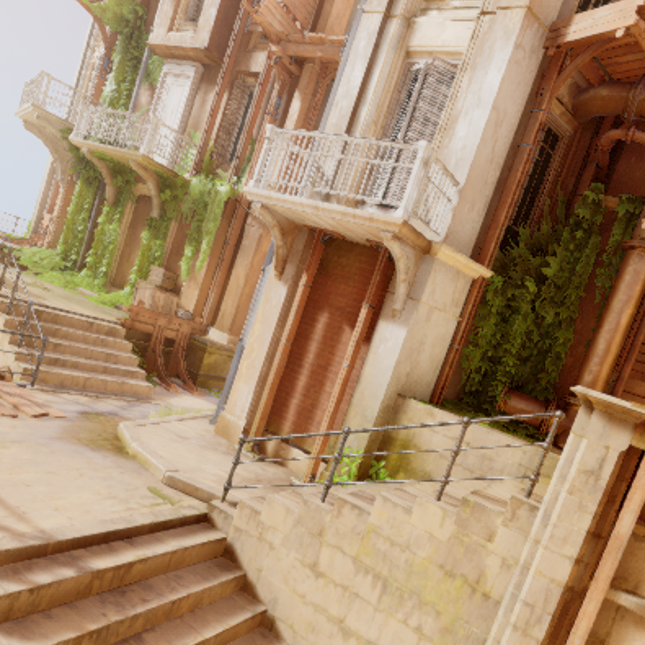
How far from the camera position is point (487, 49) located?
349 inches

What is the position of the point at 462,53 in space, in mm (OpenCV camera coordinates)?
(2458, -4510, 9503)

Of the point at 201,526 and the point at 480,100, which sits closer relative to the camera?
the point at 201,526

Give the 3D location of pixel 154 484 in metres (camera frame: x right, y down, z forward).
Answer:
(-2.37, 2.35, 7.50)

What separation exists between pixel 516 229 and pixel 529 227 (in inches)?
14.1

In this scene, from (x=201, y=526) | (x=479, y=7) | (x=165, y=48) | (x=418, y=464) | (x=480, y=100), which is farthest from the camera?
(x=165, y=48)

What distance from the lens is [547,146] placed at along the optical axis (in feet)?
33.4

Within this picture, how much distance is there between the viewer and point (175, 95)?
19284 millimetres

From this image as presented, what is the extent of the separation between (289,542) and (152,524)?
5.47 ft

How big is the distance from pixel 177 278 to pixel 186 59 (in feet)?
23.9

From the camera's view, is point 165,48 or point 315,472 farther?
point 165,48

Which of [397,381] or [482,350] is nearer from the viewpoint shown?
[397,381]

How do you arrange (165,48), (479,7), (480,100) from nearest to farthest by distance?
(480,100) → (479,7) → (165,48)

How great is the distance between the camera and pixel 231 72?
59.9 ft

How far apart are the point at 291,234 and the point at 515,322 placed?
443 centimetres

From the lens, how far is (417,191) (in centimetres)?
782

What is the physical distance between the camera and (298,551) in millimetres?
6253

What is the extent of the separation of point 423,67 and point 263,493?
25.6ft

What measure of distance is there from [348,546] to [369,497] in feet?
2.36

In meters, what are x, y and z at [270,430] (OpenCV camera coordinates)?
(-1.00, 2.17, 10.23)

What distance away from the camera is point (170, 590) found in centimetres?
573

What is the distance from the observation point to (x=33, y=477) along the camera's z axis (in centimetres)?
661

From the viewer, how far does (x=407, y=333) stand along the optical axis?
332 inches
